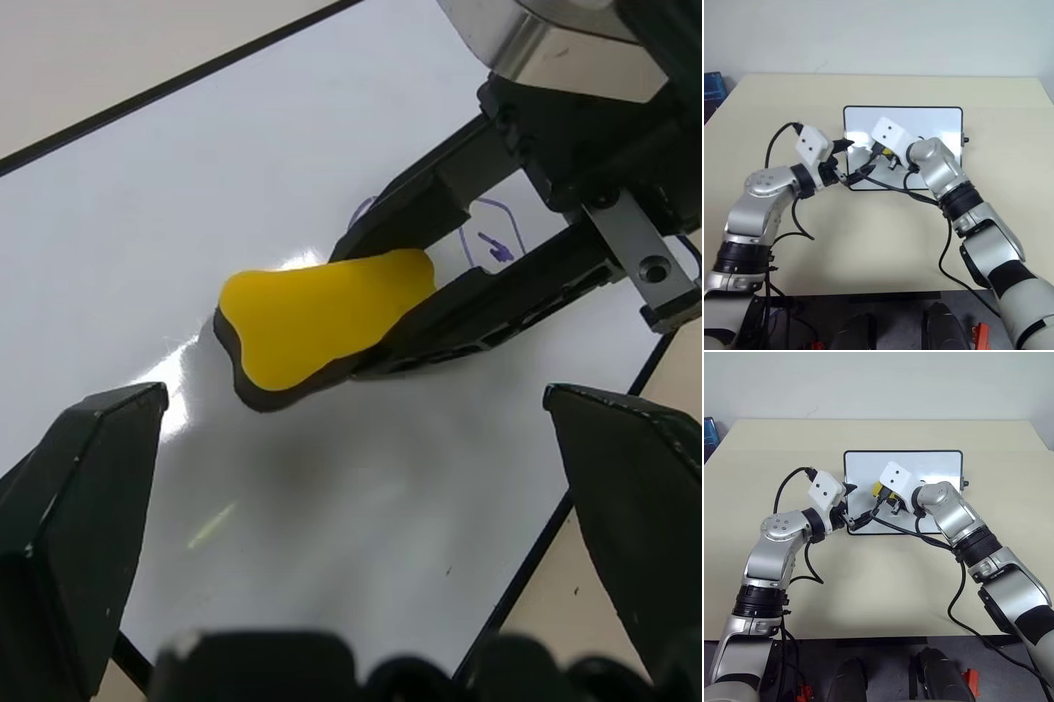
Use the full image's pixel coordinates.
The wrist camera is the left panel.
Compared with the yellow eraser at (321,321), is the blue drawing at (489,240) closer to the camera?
no
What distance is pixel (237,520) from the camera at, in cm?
14.9 centimetres.
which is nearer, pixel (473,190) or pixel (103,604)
Pixel (103,604) is in front.
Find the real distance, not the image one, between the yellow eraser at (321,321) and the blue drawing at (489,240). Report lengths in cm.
That's roughly 10.2 centimetres.
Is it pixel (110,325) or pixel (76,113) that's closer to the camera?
Pixel (110,325) is closer.
